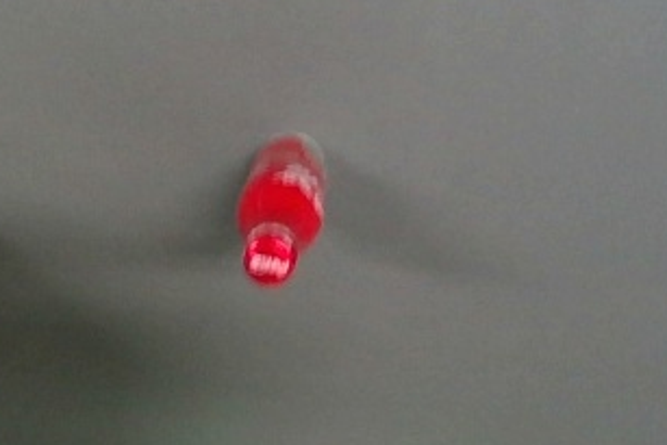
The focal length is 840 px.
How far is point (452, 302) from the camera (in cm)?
63.0
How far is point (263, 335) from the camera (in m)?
0.64
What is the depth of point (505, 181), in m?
0.60
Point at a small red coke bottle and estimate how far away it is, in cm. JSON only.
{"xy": [283, 196], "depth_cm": 48.0}
